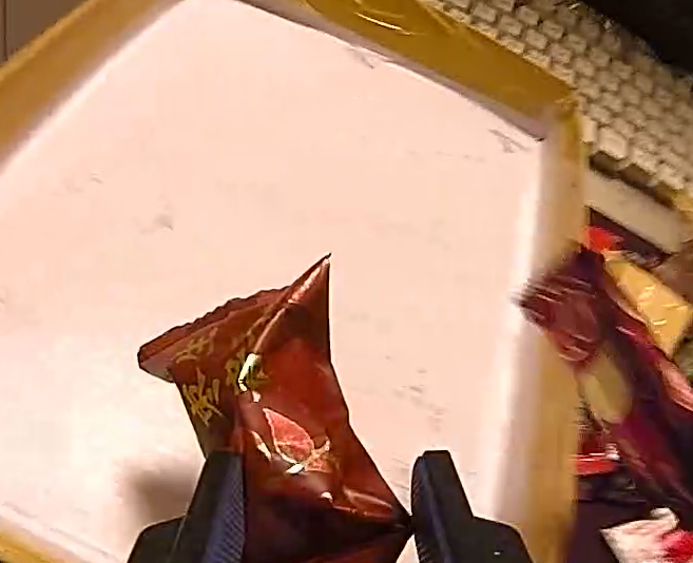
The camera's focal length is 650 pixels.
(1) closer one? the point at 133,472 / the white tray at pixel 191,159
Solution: point at 133,472
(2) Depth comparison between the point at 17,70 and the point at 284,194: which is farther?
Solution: point at 284,194
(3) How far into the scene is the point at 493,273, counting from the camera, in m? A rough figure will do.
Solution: 0.29
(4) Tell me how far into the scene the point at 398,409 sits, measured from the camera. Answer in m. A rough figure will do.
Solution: 0.23
